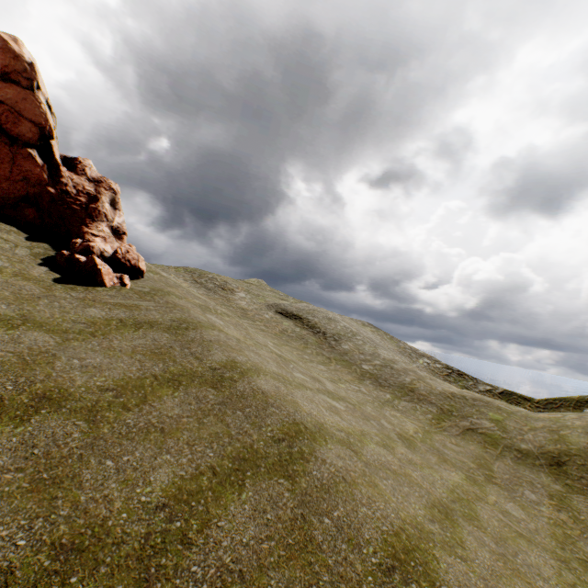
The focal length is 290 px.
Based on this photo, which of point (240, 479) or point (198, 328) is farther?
point (198, 328)

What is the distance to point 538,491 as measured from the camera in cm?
1379

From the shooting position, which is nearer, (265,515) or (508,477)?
(265,515)

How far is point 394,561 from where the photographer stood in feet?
18.1

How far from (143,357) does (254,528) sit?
5.50 metres

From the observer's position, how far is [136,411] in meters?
6.71

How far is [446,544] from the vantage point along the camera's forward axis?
696 centimetres

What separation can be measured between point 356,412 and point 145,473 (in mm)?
10740

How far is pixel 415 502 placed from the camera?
8.06m

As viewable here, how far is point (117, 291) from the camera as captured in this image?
11.8 metres

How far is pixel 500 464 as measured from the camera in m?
15.5

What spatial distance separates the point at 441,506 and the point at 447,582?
374cm

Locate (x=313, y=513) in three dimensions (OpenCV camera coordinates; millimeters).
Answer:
(392, 4347, 5832)

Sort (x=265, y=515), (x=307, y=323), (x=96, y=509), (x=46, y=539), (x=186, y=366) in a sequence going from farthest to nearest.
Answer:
1. (x=307, y=323)
2. (x=186, y=366)
3. (x=265, y=515)
4. (x=96, y=509)
5. (x=46, y=539)

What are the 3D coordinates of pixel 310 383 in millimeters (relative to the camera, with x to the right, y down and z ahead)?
(823, 4337, 14234)

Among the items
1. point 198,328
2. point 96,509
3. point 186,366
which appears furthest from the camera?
point 198,328

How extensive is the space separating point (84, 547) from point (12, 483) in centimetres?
159

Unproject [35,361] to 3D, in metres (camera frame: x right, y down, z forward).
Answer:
(-6.03, 1.57, 6.86)

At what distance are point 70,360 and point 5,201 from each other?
431 inches

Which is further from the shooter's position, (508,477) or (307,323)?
(307,323)

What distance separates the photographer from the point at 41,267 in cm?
1130

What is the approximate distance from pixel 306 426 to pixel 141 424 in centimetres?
421

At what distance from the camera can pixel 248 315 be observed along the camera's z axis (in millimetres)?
31281
